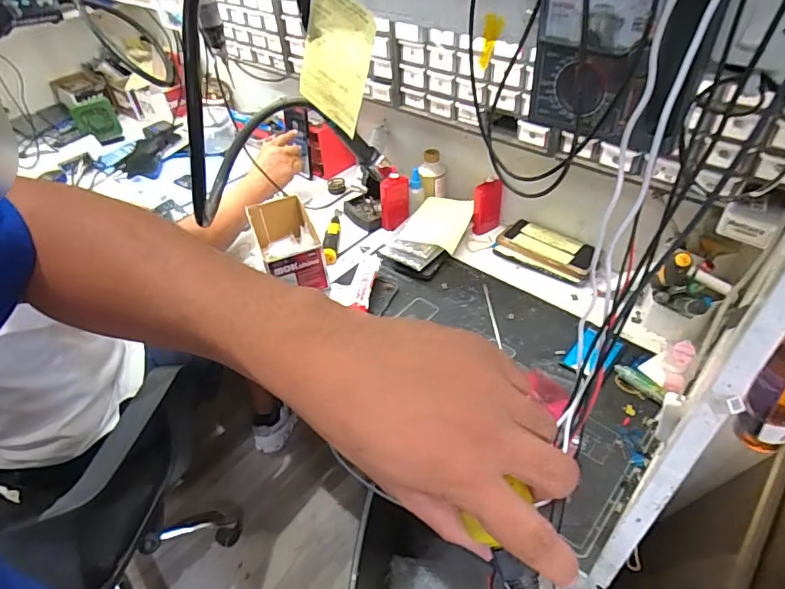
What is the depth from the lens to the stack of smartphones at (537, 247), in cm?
84.1
